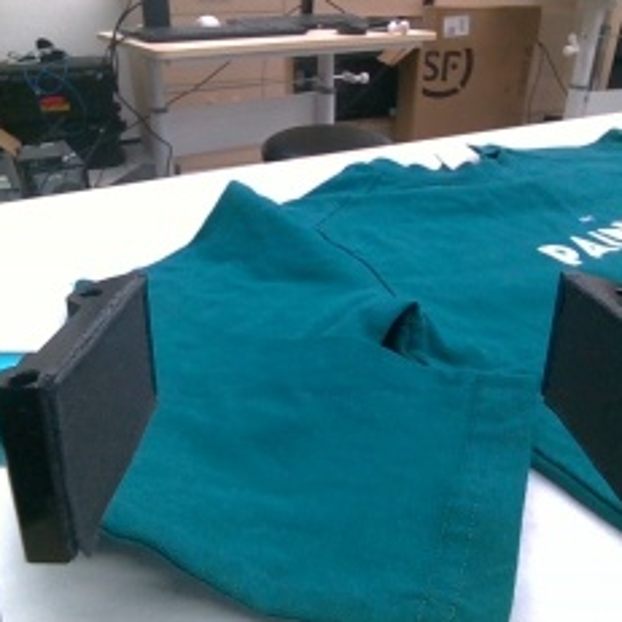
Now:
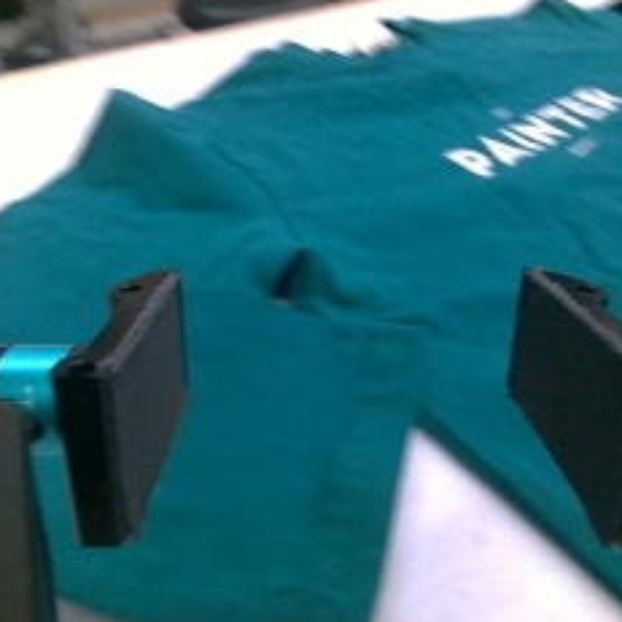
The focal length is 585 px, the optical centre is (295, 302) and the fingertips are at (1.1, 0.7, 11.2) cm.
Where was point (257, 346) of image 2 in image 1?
[369, 385]
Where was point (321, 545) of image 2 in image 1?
[445, 560]
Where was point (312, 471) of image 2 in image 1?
[429, 495]
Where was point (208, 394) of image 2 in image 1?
[324, 423]
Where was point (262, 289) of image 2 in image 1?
[371, 338]
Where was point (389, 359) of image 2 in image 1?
[499, 402]
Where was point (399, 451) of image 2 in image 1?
[520, 484]
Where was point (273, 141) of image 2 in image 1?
[371, 232]
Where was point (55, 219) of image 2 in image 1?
[176, 282]
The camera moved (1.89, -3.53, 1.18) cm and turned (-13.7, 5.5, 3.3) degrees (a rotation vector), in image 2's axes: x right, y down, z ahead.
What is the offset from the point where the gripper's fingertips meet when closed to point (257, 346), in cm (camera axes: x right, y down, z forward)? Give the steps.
Match in image 1: (369, 385)
Lens distortion: small
Without the rotation = (369, 385) rotated by (13.7, -5.5, -3.3) degrees = (313, 242)
Shift in y = 242 - 346 = -104 px
Pixels from centre = 242 - 302 = -60 px
Depth = (focal length · move down - pixels from centre · move ahead) / shift = (585 · (-3.53) - (-60) · 1.18) / (-104) = (-2065.05 - (-70.8)) / (-104) = -1994.25 / (-104) = 19.2 cm
Right of the camera = (x - centre x) · depth / focal length = (257 - 295) · 19.2 / 585 = -1.2 cm
Down from the camera = (y - centre y) · depth / focal length = (346 - 302) · 19.2 / 585 = 1.4 cm
From the fingertips = (right, down, depth) - fingertips = (-1.2, 1.4, 19.2) - (1.1, 0.7, 11.2) = (-2.3, 0.7, 8.0) cm
Between the fingers? no
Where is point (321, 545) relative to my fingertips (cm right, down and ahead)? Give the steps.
Match in image 1: (445, 560)
Lens distortion: small
Without the rotation = (445, 560) rotated by (13.7, -5.5, -3.3) degrees = (388, 396)
Shift in y = 396 - 545 = -149 px
Pixels from centre = 396 - 302 = 94 px
Depth = (focal length · move down - pixels from centre · move ahead) / shift = (585 · (-3.53) - 94 · 1.18) / (-149) = (-2065.05 - 110.92) / (-149) = -2175.97 / (-149) = 14.6 cm
Right of the camera = (x - centre x) · depth / focal length = (321 - 295) · 14.6 / 585 = 0.6 cm
Down from the camera = (y - centre y) · depth / focal length = (545 - 302) · 14.6 / 585 = 6.1 cm
From the fingertips = (right, down, depth) - fingertips = (0.6, 6.1, 14.6) - (1.1, 0.7, 11.2) = (-0.5, 5.4, 3.4) cm
Between the fingers? no
